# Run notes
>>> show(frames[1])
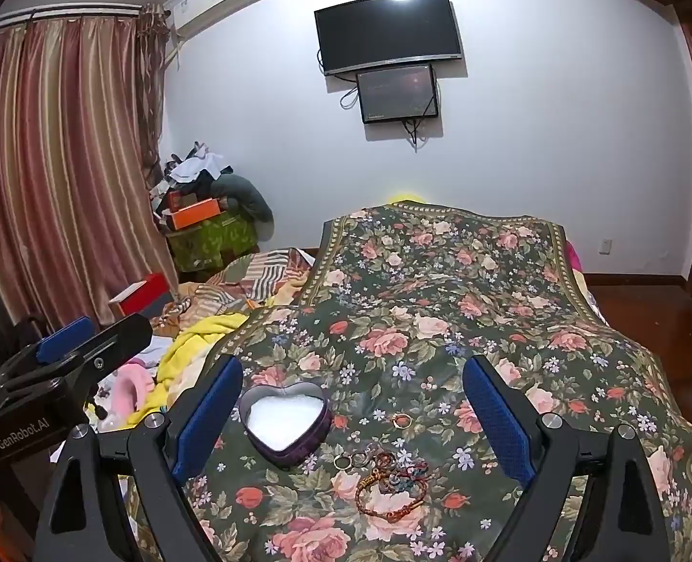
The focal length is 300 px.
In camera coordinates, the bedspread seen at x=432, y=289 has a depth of 55.0 centimeters.
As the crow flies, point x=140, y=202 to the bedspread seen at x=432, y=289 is 182.7 centimeters.
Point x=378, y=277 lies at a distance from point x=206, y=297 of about 62.1 centimeters.
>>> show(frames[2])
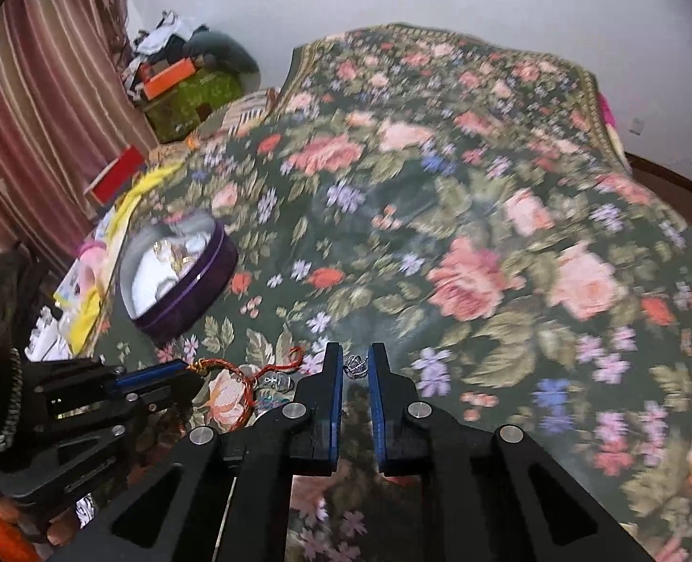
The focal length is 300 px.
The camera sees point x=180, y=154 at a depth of 76.6 centimeters.
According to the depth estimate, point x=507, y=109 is 42.6 centimeters from the camera.
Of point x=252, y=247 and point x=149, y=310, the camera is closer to point x=149, y=310.
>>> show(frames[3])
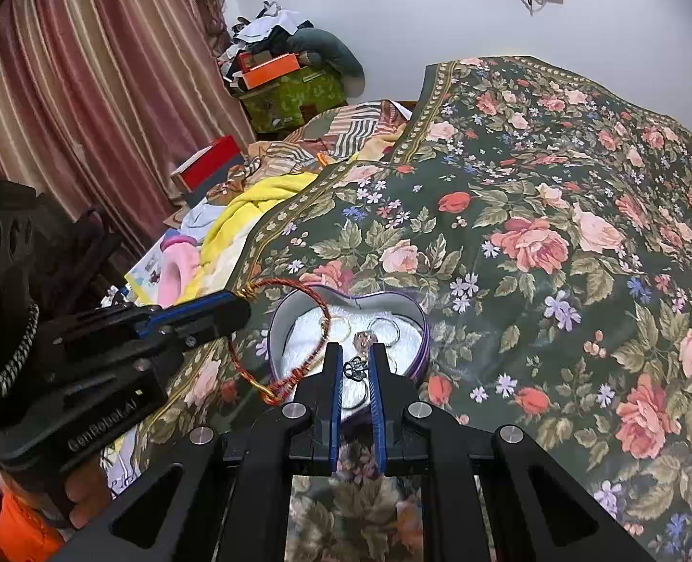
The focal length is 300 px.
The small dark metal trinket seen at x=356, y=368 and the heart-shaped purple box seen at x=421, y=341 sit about 4.1 centimeters from each other.
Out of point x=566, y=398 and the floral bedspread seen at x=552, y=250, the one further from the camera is the floral bedspread seen at x=552, y=250.
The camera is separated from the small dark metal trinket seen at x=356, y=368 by 16.7 centimeters.
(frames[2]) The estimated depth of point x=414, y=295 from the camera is 17.0 centimeters.
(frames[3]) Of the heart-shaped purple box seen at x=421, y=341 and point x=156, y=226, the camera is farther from point x=156, y=226.
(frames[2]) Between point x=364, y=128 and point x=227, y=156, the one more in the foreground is point x=364, y=128.
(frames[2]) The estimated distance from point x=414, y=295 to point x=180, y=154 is 91.2 centimeters.
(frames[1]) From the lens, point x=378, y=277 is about 73.3 centimeters away.
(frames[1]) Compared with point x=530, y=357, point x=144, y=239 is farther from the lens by 122.2 centimeters.
